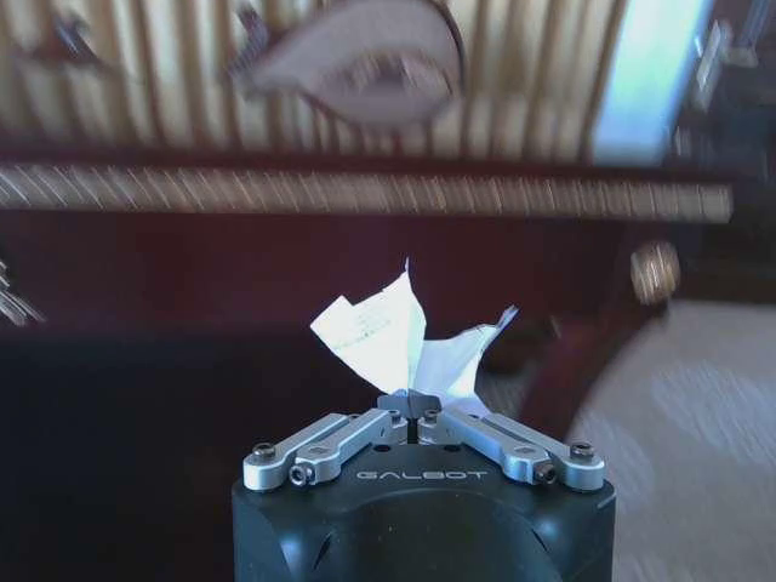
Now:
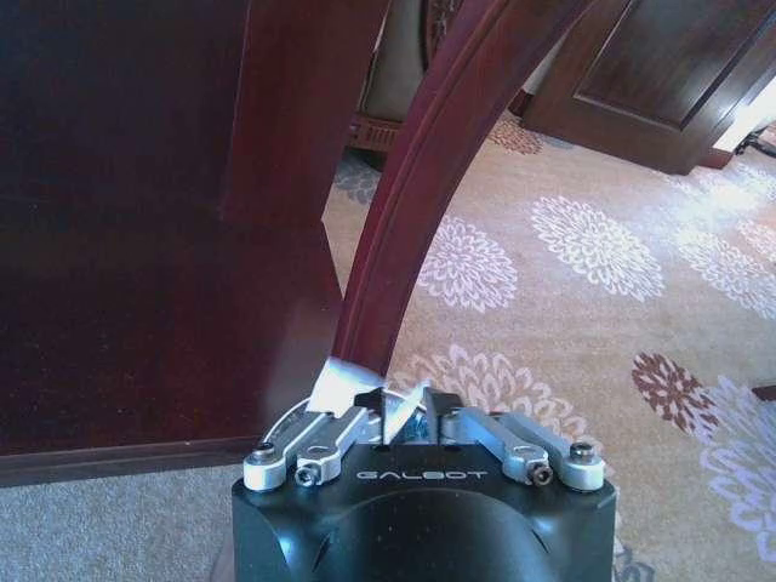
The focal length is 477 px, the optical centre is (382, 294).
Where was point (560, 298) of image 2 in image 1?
[705, 482]
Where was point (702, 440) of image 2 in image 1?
out of view
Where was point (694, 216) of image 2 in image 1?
out of view
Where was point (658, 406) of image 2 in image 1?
out of view
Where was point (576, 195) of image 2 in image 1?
[695, 360]
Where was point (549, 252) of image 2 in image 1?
[681, 430]
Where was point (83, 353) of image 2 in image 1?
out of view
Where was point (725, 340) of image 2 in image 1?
out of view
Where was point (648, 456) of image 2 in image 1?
out of view
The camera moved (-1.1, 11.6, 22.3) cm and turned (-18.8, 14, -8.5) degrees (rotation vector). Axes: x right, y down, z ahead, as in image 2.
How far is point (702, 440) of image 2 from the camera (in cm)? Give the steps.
Match in image 1: out of view, so can't triangulate
Estimated depth ≈ 97.2 cm
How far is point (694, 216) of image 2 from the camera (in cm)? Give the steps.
Match in image 1: out of view, so can't triangulate
Estimated depth ≈ 182.5 cm
